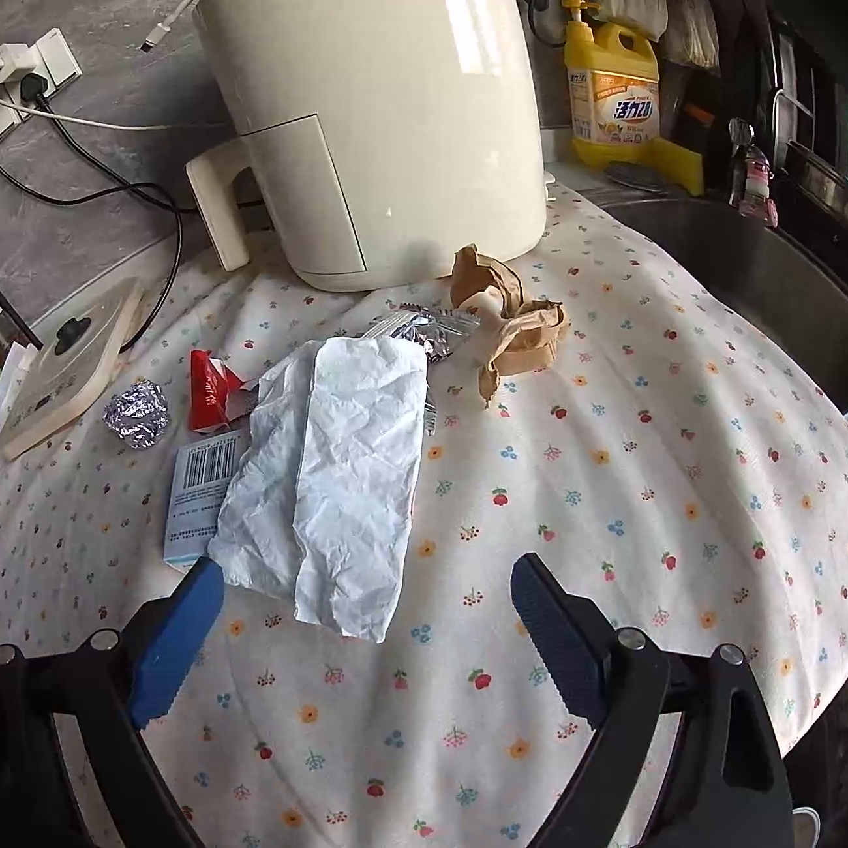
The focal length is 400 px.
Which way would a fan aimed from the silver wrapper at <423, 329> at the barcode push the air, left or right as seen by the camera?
left
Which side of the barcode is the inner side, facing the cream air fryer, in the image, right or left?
right
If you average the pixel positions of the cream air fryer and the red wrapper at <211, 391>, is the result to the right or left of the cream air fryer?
left
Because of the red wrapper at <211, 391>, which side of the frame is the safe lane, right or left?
right
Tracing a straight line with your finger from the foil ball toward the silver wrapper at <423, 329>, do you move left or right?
right
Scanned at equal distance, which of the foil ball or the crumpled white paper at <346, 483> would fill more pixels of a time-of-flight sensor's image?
the crumpled white paper
